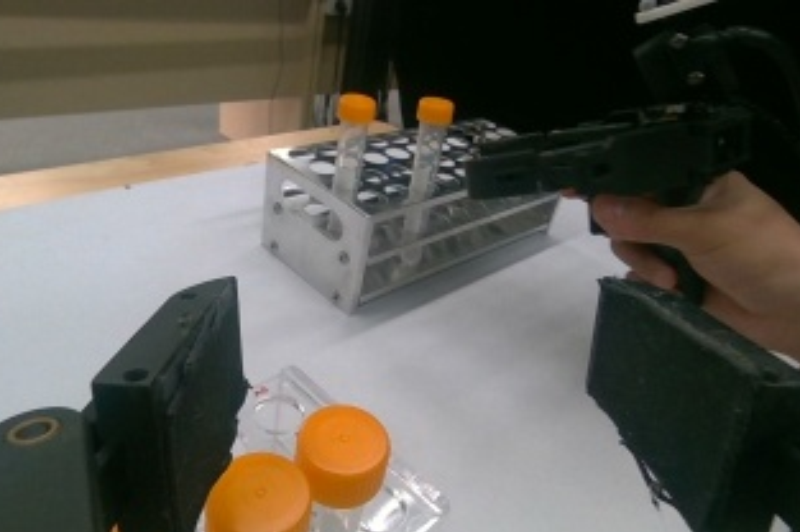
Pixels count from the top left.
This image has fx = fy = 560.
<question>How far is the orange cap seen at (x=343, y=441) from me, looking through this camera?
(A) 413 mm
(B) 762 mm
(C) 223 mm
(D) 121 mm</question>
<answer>D</answer>
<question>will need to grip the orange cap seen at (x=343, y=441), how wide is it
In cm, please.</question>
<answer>1.9 cm.</answer>
